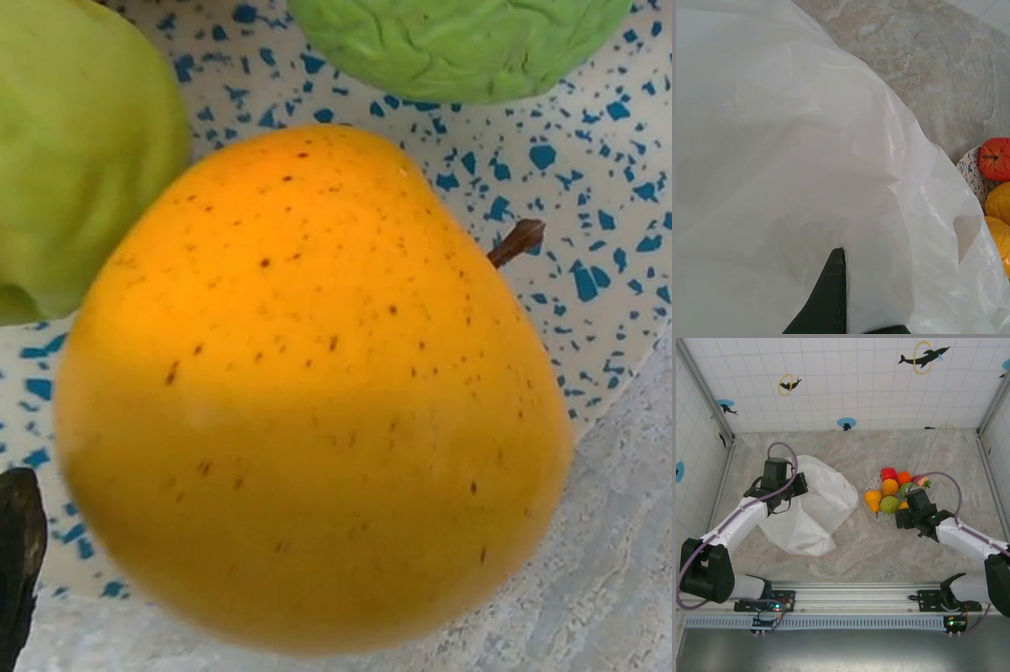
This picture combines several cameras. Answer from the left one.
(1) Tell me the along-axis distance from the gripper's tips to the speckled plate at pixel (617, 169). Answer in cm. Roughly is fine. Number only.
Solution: 9
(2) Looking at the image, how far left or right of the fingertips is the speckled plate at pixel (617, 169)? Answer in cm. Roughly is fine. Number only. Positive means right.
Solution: +6
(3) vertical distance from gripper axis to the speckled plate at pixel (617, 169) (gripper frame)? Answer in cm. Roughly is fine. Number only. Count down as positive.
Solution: -2
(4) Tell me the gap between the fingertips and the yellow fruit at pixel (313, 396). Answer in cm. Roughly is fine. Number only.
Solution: 3
